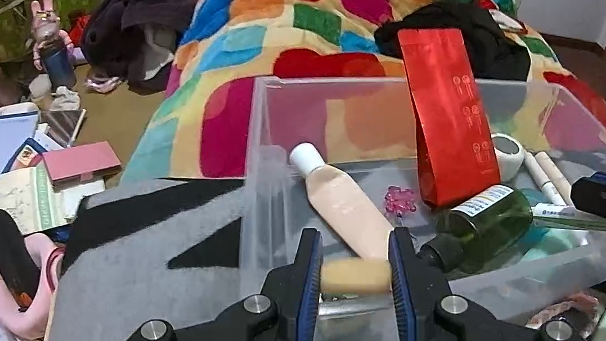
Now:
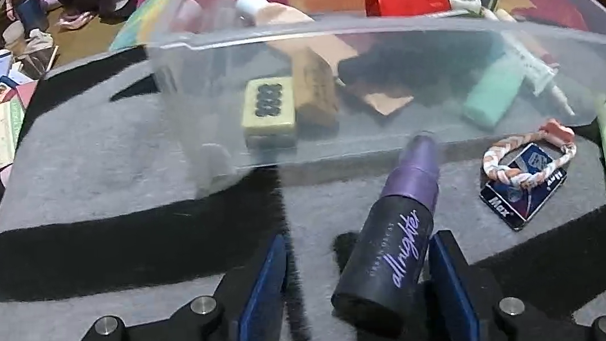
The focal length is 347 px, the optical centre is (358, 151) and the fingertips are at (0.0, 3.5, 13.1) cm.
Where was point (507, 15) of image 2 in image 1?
[546, 158]
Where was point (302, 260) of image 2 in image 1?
out of view
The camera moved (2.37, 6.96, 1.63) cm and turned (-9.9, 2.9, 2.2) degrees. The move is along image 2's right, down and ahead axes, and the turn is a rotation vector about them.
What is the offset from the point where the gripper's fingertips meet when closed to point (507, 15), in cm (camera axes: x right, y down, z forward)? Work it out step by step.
Same point in image 1: (546, 158)
Lens distortion: too large to triangulate
Depth by eye ~ 26.7 cm
Right of the camera ~ 13.1 cm
Down from the camera ~ -11.9 cm
From the fingertips = (right, down, depth) - fingertips = (13.1, -11.9, 26.7) - (0.0, 3.5, 13.1) = (13.1, -15.4, 13.6) cm
Between the fingers? no
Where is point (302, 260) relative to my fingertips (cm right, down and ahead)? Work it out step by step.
Same point in image 1: out of view, so can't triangulate
Depth by eye ~ 12.8 cm
Right of the camera ~ -2.1 cm
Down from the camera ~ 4.2 cm
From the fingertips = (right, down, depth) - fingertips = (-2.1, 4.2, 12.8) - (0.0, 3.5, 13.1) = (-2.1, 0.7, -0.3) cm
Between the fingers? maybe
